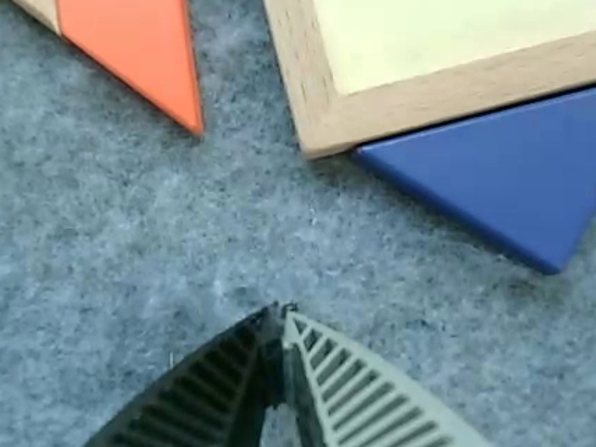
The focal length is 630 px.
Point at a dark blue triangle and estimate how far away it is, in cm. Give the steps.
Location: (527, 174)
Edge pixels: (512, 107), (554, 272)
Size in pixels = √((554 - 512)² + (272 - 107)²) = 170 px
Real size ≈ 3.3 cm
Depth = focal length · real size / size in pixels = 630 · 3.3 / 170 = 12.2 cm
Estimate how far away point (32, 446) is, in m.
0.132
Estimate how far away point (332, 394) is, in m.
0.098
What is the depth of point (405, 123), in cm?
12.5
